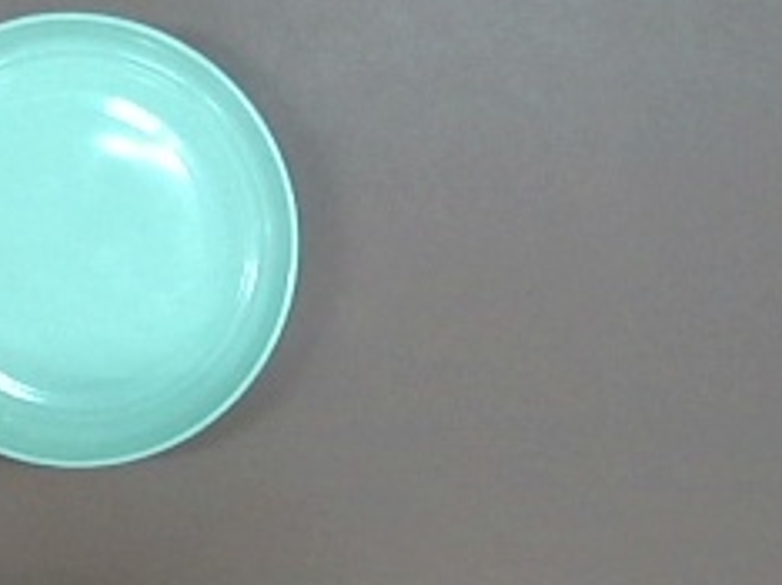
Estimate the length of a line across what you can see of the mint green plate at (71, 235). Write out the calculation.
Actual span ~ 19.9 cm
Edges: (71, 15), (71, 466)
Span in the image = 466 - 15 = 451 px
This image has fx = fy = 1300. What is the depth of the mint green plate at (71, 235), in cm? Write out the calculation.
Depth = focal length * actual span / span in the image = 1300 * 19.9 / 451 = 57.4 cm
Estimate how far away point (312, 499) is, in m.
0.616
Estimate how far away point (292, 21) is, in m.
0.572
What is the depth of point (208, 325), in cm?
59.5
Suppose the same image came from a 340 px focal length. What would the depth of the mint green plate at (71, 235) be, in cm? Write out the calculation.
Depth = focal length * actual span / span in the image = 340 * 19.9 / 451 = 15.0 cm
